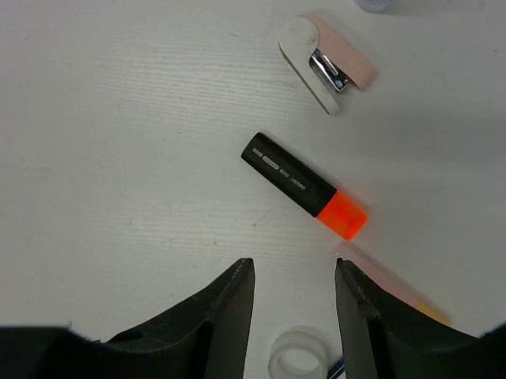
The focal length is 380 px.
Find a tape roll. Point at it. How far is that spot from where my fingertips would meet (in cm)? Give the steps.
Where the fingertips would meet: pixel (292, 265), depth ~ 14.9 cm
Tape roll: pixel (301, 360), depth ~ 33.2 cm
Ahead = object depth - fingertip depth = 33.2 - 14.9 = 18.3 cm
Right of the fingertips ~ 0.8 cm
Down from the fingertips ~ 11.0 cm
Distance = sqrt(ahead**2 + right**2 + down**2) = sqrt(18.3**2 + 0.8**2 + 11.0**2) = 21.4 cm
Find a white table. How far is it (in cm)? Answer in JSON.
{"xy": [106, 128], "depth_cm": 28.7}
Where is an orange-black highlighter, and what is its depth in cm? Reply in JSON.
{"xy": [305, 185], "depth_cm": 27.7}
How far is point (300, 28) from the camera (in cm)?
24.0
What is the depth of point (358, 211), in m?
0.283
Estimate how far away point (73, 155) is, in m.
0.293
